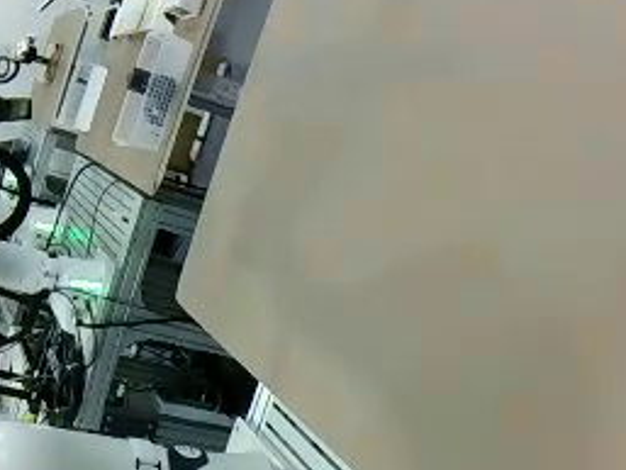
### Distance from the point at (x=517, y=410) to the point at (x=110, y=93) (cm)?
225.7 cm

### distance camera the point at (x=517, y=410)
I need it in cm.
57.3 cm

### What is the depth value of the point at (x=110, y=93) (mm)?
2628 mm

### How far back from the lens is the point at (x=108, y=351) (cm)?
212.4 cm

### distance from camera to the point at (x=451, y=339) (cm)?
66.2 cm

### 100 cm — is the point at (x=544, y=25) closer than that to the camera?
Yes

